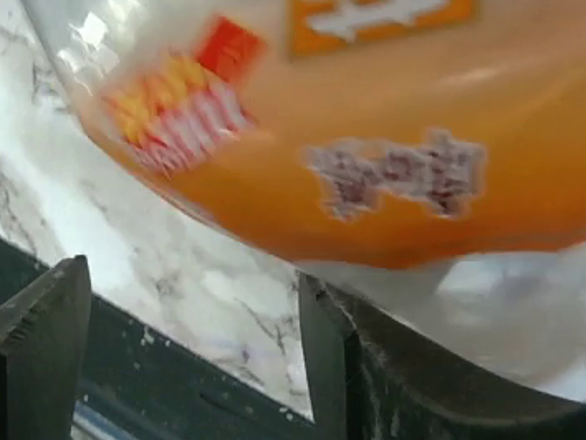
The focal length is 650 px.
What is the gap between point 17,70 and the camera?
0.18m

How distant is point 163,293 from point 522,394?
14.1 centimetres

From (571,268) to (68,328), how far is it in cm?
10.7

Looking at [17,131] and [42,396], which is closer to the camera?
[42,396]

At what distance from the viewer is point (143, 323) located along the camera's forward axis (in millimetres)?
213

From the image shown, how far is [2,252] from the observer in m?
0.23

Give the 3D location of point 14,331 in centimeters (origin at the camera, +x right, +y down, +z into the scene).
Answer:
(-4.4, 1.8, 9.8)

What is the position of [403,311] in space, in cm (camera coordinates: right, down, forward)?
(2.6, 2.2, 16.2)

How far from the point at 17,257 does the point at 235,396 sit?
0.09 m

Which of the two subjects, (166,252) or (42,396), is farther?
(166,252)

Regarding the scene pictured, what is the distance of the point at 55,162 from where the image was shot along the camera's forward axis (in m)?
0.20

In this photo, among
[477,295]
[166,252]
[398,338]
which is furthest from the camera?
[166,252]

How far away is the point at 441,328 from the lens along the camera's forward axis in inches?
6.41

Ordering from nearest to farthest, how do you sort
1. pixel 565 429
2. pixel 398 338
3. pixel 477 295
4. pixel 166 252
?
pixel 565 429 < pixel 398 338 < pixel 477 295 < pixel 166 252

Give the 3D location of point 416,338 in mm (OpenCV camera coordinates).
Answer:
(18, 17, 99)

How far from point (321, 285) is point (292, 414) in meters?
0.09

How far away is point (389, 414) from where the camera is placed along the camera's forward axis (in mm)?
76

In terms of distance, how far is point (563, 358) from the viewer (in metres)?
0.16

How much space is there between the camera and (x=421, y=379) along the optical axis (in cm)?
8.3

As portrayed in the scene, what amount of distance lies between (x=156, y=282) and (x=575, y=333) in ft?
0.38

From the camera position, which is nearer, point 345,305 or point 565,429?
point 565,429

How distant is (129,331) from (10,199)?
0.06 metres

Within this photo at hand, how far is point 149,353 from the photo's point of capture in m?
0.22
